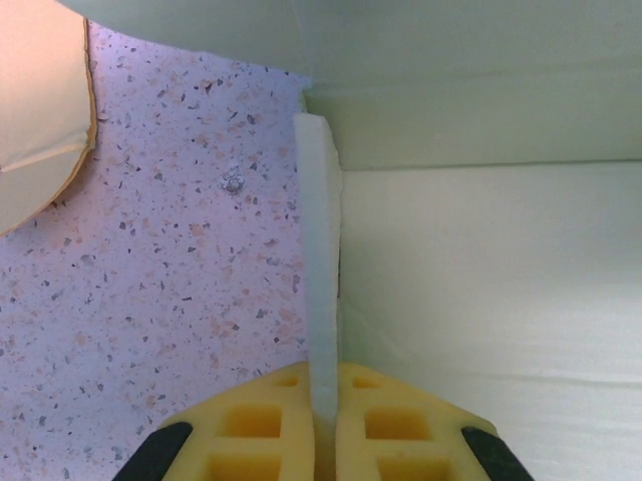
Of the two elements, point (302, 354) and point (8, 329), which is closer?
point (302, 354)

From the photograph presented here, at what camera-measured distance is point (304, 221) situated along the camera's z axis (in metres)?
0.07

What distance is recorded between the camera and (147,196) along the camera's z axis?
12.5cm

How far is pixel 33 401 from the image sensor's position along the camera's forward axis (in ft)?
0.42

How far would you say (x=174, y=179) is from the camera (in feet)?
0.41

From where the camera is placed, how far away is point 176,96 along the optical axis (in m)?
0.13

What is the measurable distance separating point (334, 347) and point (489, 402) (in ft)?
0.18

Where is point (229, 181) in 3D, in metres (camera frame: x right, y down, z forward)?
(-0.028, -0.018, 0.119)

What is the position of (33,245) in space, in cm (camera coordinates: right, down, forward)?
(-9.9, 0.2, 13.3)

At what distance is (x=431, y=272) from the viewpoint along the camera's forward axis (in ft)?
0.34

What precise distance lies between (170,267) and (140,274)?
0.035ft

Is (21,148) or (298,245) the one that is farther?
(21,148)

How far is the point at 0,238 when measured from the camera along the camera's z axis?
136mm

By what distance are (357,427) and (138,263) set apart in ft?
0.30

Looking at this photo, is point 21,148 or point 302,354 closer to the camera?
point 302,354

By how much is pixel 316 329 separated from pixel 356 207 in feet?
0.16

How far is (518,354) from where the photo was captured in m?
0.10

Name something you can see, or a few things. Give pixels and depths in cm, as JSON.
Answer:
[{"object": "green paper box", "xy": [482, 281], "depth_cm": 9.9}]
